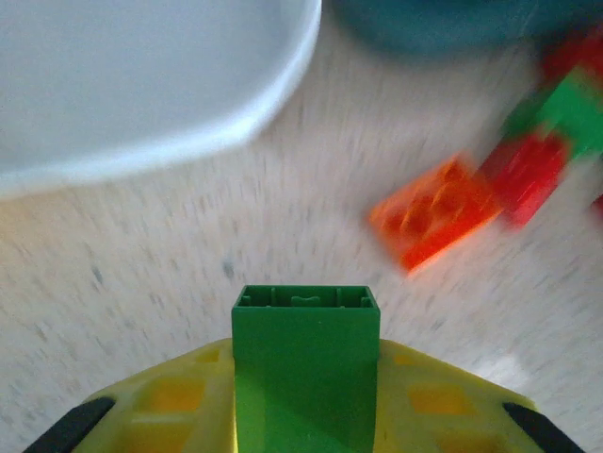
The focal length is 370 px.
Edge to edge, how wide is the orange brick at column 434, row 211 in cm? 3.0 centimeters.
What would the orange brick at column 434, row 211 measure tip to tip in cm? 5.3 centimeters.
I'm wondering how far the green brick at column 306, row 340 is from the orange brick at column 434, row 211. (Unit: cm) 9.9 centimeters.
